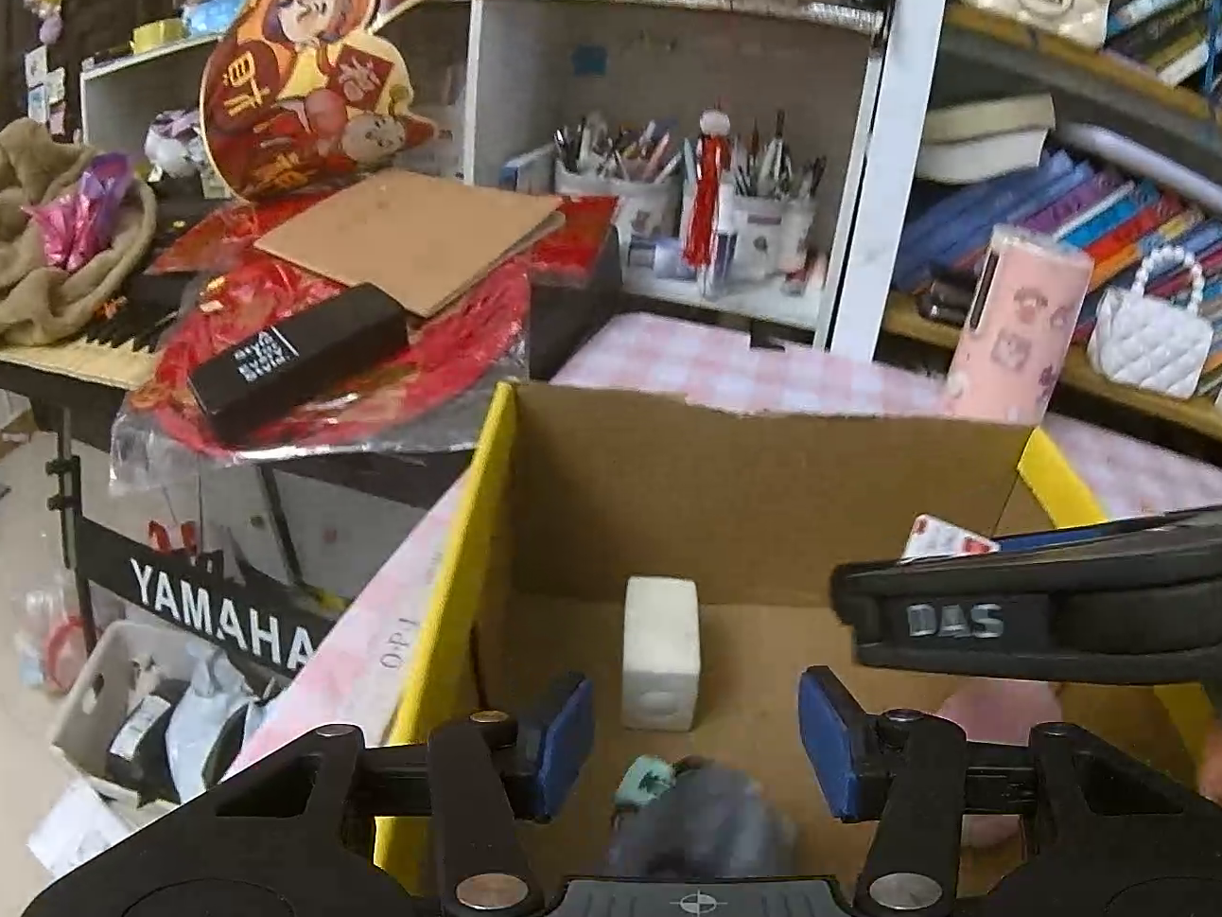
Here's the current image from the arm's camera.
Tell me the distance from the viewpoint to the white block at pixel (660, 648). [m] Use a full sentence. In camera coordinates, the white block at pixel (660, 648) has a depth of 0.275 metres.
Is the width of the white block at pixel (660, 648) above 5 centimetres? nope
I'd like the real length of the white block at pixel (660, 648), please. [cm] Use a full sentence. The longest measurement of the white block at pixel (660, 648) is around 6.5 centimetres.
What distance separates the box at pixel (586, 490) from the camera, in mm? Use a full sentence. In camera coordinates, the box at pixel (586, 490) has a depth of 303 millimetres.
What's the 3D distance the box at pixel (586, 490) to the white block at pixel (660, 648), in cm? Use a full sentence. Measured point to point, the box at pixel (586, 490) and the white block at pixel (660, 648) are 7.7 centimetres apart.
